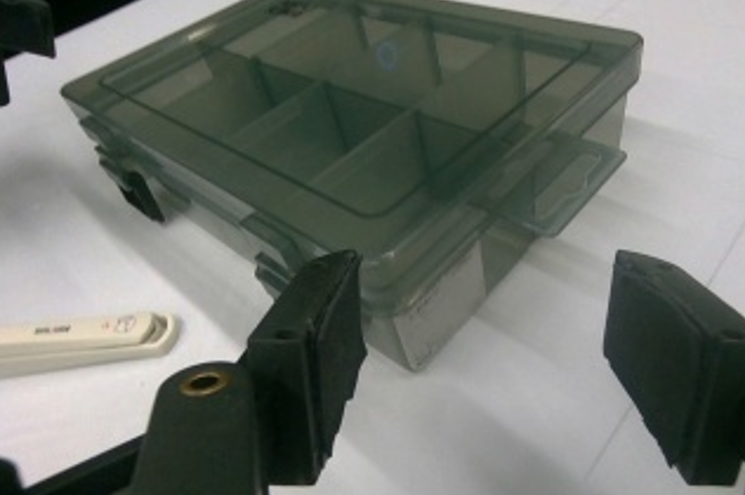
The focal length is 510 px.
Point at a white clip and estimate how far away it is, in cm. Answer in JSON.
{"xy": [20, 350], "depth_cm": 17.0}
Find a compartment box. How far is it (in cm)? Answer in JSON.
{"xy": [392, 128], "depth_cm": 16.8}
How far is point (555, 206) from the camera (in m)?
0.14
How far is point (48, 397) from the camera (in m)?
0.17
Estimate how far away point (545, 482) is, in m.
0.13
